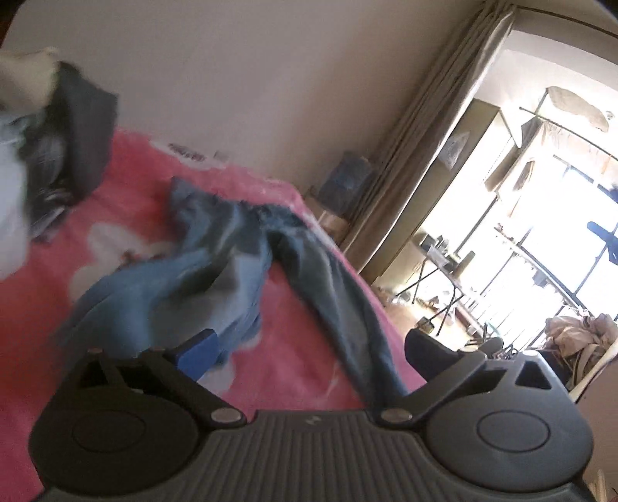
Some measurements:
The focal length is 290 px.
Query: Which is farther out, the point at (249,39) or the point at (387,94)?
A) the point at (387,94)
B) the point at (249,39)
Result: A
Query: Let me know the depth of the point at (375,346).
A) 480 mm
B) 300 mm
Result: A
Query: Which is further into the scene, the point at (228,39) or the point at (528,317)?
A) the point at (228,39)
B) the point at (528,317)
Result: B
Query: how far away is the point at (375,346) from the point at (528,317)
A) 2799 mm
B) 1587 mm
Result: A
Query: If you stretched a string from the point at (286,334) straight to the point at (249,39), how long would it be?
A) 869 mm
B) 1542 mm
Result: B
